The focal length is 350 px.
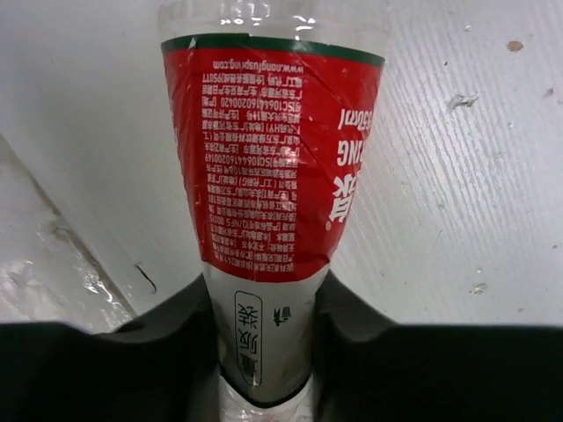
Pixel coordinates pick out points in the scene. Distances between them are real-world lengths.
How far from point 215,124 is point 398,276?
0.124m

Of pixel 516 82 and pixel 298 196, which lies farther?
pixel 516 82

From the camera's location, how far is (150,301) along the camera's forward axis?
172mm

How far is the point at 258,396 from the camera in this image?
10.3cm

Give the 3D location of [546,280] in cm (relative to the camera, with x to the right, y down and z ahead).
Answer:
(12.7, 3.2, 16.6)

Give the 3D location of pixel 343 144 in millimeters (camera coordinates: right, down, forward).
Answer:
(15, -17, 84)

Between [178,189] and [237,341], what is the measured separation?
81 mm

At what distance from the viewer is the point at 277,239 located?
84mm

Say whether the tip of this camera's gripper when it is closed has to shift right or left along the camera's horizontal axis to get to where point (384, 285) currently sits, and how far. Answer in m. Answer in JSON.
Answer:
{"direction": "right", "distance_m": 0.054}

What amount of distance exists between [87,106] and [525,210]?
0.196m

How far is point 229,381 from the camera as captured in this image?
10.3 cm

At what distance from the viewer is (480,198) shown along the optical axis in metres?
0.153

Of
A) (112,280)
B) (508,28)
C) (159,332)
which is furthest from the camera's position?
(112,280)

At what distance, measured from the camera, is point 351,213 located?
156 millimetres

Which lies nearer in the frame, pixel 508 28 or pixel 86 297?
pixel 508 28

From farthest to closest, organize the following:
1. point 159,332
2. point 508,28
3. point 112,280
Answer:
point 112,280 → point 508,28 → point 159,332

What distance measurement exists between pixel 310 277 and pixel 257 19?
0.205 ft

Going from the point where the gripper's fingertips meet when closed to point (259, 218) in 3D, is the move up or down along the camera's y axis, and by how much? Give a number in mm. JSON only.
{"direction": "up", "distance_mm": 18}

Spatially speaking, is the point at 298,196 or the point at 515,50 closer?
the point at 298,196

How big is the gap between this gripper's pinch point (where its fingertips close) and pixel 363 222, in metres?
0.045

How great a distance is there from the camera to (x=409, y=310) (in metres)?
0.172

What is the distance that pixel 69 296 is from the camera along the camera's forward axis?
0.169m

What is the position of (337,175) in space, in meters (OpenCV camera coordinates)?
(0.013, -0.009, 0.086)

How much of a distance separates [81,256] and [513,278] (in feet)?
0.681

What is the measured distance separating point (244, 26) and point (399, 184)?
10.3 centimetres

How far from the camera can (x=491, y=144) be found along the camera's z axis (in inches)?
5.73

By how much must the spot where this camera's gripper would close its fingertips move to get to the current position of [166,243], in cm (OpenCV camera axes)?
(-4.9, -0.5, 1.3)
